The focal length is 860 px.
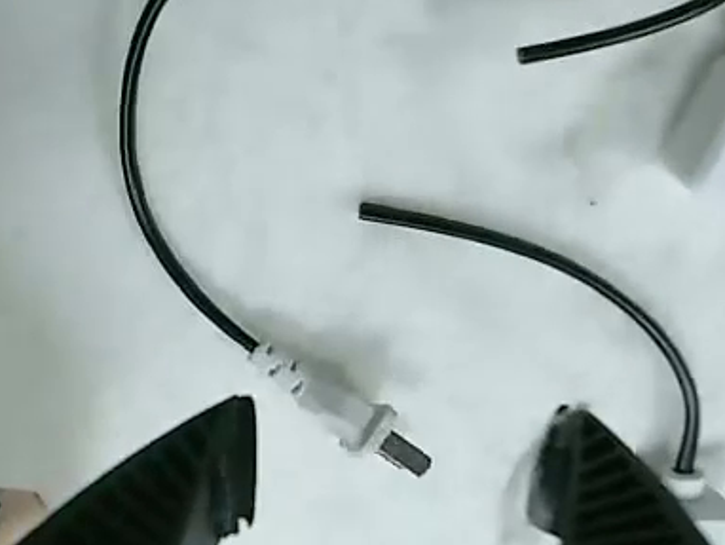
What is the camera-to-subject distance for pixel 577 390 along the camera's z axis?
0.233 m

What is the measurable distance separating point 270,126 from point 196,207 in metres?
0.026

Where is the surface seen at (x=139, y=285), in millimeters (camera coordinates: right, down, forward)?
(-54, 3, 206)

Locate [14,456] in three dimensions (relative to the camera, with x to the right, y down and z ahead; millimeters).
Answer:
(-90, 47, 215)

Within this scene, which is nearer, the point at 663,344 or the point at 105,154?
the point at 105,154

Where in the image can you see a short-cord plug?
[331,409]

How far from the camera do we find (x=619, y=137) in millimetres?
212

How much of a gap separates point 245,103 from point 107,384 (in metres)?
0.078

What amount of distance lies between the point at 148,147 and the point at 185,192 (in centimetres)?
1.3

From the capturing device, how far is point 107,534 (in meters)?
0.099

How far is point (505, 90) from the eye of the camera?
20.5cm

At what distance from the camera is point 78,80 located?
0.188 metres

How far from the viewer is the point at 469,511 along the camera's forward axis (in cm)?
24.1

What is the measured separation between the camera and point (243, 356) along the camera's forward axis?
0.710 feet

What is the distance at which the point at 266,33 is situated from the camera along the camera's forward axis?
0.630 ft

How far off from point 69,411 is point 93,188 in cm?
5.8
